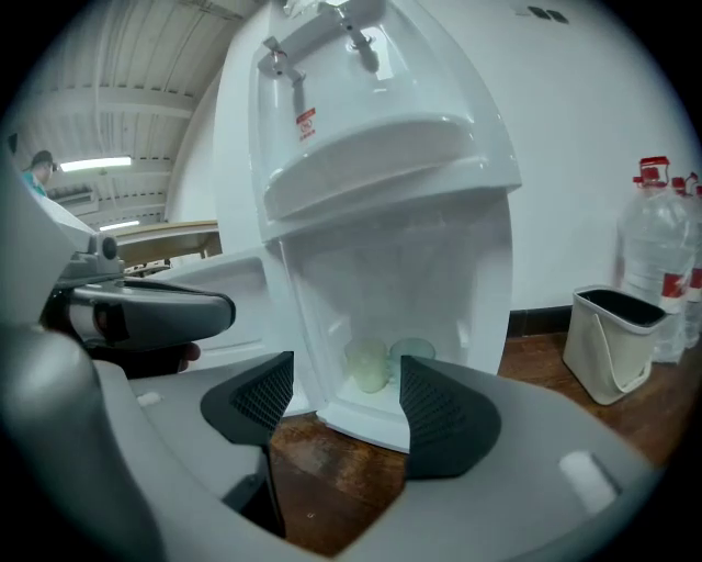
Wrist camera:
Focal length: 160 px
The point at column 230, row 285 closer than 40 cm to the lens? yes
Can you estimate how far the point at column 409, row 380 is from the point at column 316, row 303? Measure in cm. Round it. 21 cm
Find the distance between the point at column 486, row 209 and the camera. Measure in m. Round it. 0.13 m
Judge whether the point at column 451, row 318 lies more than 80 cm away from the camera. no
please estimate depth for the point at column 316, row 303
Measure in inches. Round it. 11 in
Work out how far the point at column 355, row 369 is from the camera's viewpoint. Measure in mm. 284 mm
